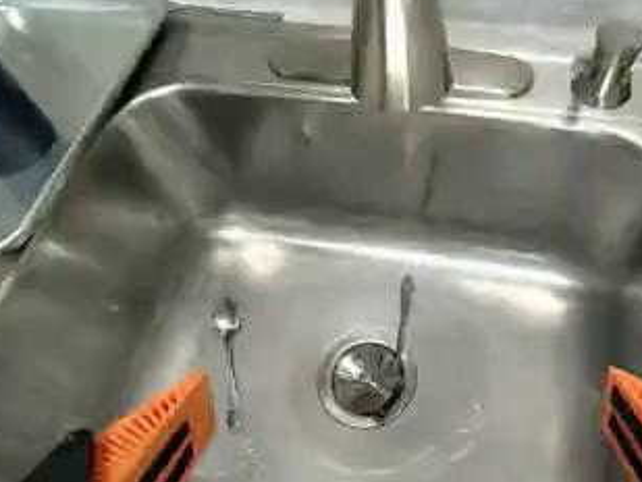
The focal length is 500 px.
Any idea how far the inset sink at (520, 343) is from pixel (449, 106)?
approx 10.6 inches

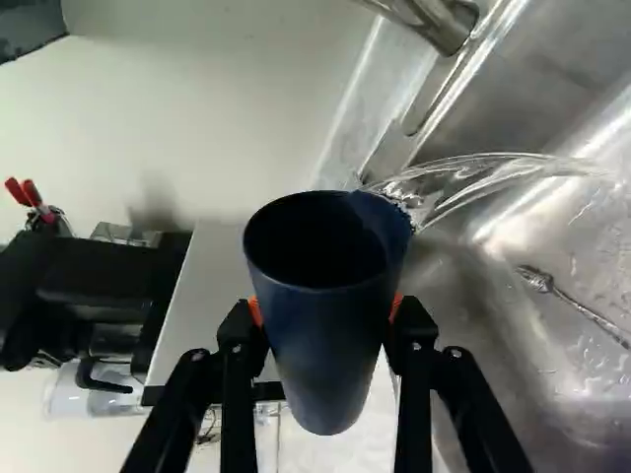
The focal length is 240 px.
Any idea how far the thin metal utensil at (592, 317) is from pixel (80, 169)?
approx 36.7 inches

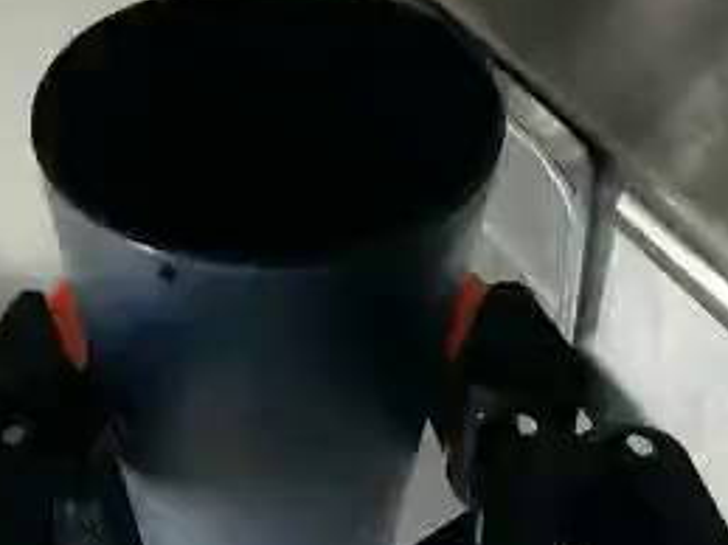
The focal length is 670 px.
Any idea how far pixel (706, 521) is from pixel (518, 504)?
approx 1.1 inches

